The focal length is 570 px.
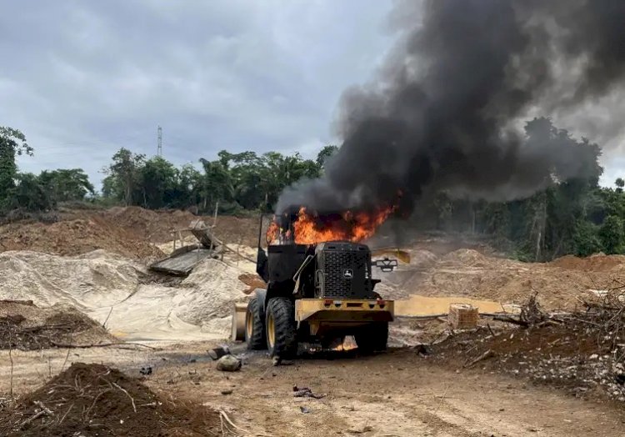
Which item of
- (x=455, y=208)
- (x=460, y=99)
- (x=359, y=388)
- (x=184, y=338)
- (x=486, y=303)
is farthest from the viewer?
(x=455, y=208)

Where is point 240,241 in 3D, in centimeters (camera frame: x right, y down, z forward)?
(-512, 163, 4062)

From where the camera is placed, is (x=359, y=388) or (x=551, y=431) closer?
(x=551, y=431)

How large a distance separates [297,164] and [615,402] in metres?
37.5

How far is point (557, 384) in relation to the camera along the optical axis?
779 centimetres

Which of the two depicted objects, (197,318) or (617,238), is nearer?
(197,318)

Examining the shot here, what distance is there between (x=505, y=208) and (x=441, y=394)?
3360 centimetres

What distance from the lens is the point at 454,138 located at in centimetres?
1364

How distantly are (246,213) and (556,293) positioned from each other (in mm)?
32316

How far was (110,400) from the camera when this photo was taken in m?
5.73

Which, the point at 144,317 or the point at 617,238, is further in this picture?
the point at 617,238

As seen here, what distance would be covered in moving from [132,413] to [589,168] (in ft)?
63.2

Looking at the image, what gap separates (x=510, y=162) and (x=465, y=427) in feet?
30.6

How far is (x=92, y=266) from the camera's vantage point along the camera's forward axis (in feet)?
78.6

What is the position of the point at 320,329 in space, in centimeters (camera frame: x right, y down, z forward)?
(15, 205, 1053)

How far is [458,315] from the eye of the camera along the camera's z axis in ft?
42.3

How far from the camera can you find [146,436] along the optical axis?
17.2 feet

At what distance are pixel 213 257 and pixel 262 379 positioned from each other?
55.3ft

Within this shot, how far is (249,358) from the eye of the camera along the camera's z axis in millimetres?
11391

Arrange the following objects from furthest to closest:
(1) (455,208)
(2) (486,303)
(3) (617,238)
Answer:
(3) (617,238)
(1) (455,208)
(2) (486,303)

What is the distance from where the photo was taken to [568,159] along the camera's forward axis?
52.5 ft

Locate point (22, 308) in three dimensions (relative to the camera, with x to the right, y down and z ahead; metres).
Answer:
(-7.86, 2.45, 15.48)

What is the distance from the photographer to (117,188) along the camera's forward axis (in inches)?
2217
